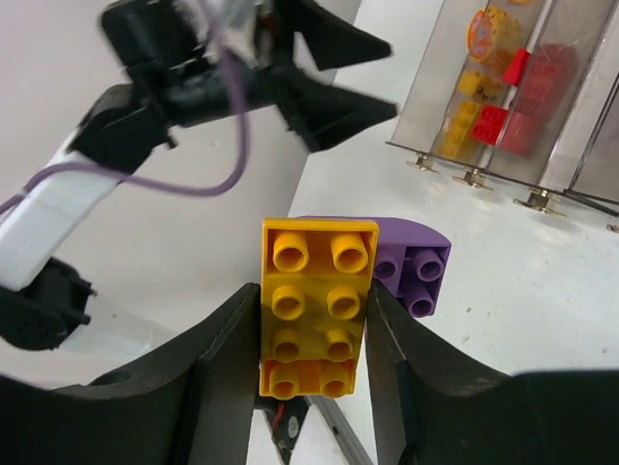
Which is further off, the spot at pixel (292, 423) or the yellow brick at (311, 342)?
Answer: spot at pixel (292, 423)
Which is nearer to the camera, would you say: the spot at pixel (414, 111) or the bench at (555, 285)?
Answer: bench at (555, 285)
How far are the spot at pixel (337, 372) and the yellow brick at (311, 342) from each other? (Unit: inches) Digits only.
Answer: 0.6
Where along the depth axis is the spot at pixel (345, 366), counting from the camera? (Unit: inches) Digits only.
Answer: 5.7
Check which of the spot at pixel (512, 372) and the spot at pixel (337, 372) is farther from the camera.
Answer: spot at pixel (512, 372)
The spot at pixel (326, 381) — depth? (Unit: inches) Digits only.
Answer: 5.6
